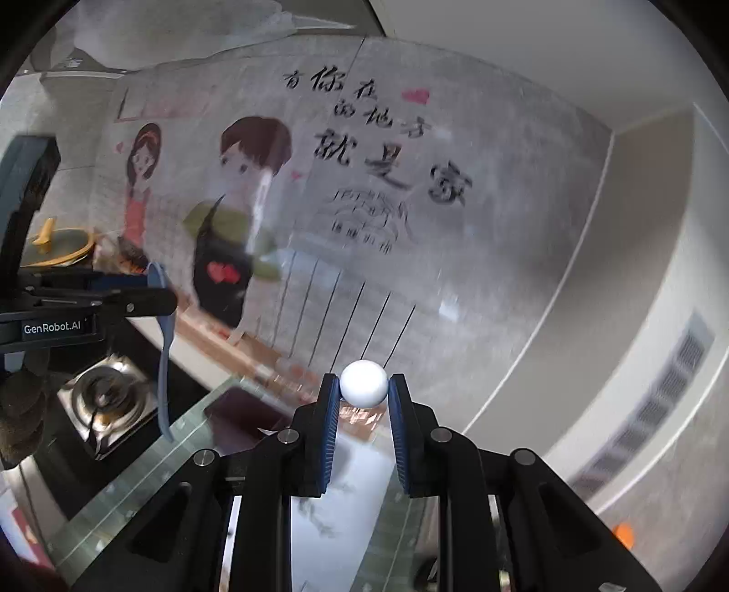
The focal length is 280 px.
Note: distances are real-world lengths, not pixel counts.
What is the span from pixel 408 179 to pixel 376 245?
0.105m

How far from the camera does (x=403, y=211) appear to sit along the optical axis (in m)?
0.364

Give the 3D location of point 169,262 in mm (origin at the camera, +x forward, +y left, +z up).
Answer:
(538, 457, 111)

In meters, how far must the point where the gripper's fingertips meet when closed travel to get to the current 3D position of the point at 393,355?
0.320

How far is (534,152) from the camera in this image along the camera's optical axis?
28.0cm

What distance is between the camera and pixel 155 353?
49.8 centimetres

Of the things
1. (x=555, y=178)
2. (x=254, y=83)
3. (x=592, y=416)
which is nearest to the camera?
(x=592, y=416)

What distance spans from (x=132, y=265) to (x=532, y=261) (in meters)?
0.939

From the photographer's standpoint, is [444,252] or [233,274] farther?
[233,274]

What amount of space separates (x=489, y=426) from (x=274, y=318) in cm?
40.7

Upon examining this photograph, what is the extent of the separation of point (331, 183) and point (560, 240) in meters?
0.337

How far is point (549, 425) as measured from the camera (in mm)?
230

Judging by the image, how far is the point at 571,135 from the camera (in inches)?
9.85

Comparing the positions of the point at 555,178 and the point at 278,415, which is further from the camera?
the point at 278,415

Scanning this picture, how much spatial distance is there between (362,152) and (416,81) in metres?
0.137

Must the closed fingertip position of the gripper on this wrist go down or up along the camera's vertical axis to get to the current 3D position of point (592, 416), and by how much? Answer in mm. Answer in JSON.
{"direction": "down", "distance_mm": 62}

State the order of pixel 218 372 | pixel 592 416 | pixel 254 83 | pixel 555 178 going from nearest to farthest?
1. pixel 592 416
2. pixel 555 178
3. pixel 254 83
4. pixel 218 372

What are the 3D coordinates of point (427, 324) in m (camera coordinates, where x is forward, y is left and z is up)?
(0.409, -0.095, -0.021)

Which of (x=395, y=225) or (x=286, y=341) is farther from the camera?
(x=286, y=341)

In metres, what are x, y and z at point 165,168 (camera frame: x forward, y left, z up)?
(0.459, 0.453, 0.323)

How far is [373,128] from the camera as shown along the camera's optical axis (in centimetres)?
33.3

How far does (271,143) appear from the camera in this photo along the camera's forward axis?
0.380m

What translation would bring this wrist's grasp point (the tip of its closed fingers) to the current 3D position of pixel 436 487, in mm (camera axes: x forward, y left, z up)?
(-64, -19, -13)

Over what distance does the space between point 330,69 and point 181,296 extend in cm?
56.3

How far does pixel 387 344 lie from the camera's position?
17.31 inches

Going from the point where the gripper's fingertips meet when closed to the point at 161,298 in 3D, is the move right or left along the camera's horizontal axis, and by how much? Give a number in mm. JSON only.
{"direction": "left", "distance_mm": 133}

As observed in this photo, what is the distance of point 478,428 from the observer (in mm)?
407
